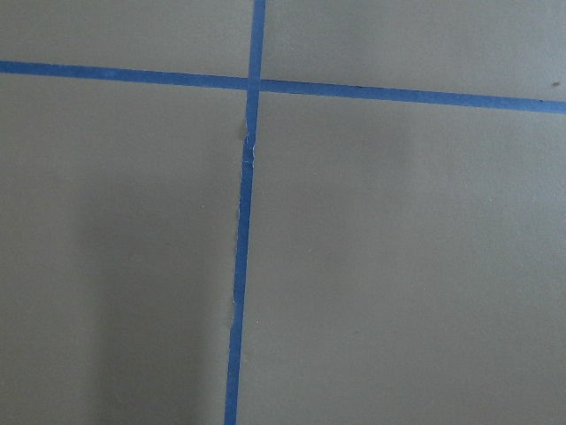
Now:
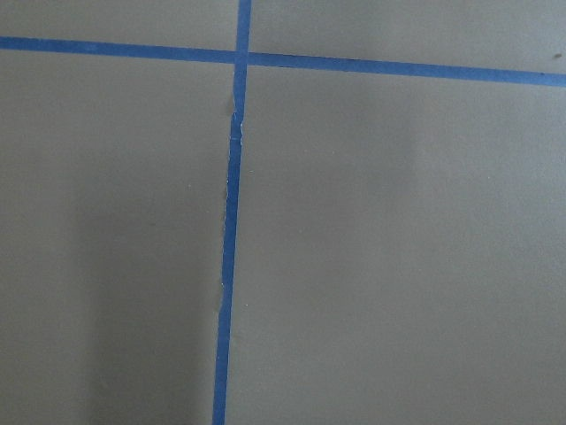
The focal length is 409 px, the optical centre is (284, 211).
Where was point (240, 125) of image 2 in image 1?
[252, 148]
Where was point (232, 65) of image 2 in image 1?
[244, 92]
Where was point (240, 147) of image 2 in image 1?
[251, 169]
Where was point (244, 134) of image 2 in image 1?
[256, 157]
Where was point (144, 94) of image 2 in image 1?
[160, 118]
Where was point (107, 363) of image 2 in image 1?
[121, 378]
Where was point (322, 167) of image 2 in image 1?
[330, 189]
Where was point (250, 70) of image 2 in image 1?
[262, 96]
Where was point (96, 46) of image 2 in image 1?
[115, 72]
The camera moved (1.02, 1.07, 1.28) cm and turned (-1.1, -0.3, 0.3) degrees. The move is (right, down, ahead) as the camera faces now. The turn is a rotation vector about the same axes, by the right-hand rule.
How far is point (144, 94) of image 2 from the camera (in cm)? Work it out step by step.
Match in image 1: (160, 118)
Lens distortion: small
Without the rotation = (160, 118) rotated by (1.1, 0.3, -0.3) degrees = (161, 111)
Shift in x = 161 - 144 = 17 px
Pixels from centre = 161 - 284 = -123 px
Depth = (focal length * move right - pixels from centre * move ahead) / shift = (409 * 1.02 - (-123) * 1.28) / 17 = (417.18 - (-157.44)) / 17 = 574.62 / 17 = 33.8 cm
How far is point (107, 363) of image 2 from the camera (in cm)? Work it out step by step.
Match in image 1: (121, 378)
Lens distortion: small
Without the rotation = (121, 378) rotated by (1.1, 0.3, -0.3) degrees = (126, 369)
Shift in x = 126 - 107 = 19 px
Pixels from centre = 126 - 284 = -158 px
Depth = (focal length * move right - pixels from centre * move ahead) / shift = (409 * 1.02 - (-158) * 1.28) / 19 = (417.18 - (-202.24)) / 19 = 619.42 / 19 = 32.6 cm
